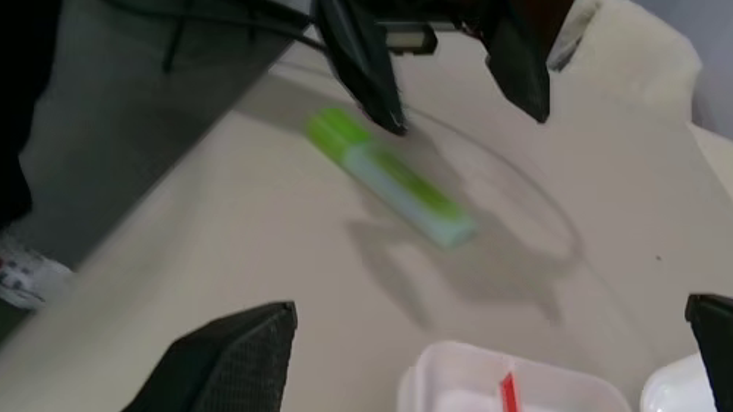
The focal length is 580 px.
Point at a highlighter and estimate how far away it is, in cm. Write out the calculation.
Location: (392, 176)
Edge pixels: (314, 116), (463, 239)
Span in the image = √((463 - 314)² + (239 - 116)²) = 193 px
Real span ≈ 11.0 cm
Distance from the camera = focal length × real span / span in the image = 580 × 11.0 / 193 = 33.1 cm
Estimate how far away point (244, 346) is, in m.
0.08
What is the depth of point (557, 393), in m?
0.22
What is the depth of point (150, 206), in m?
0.24
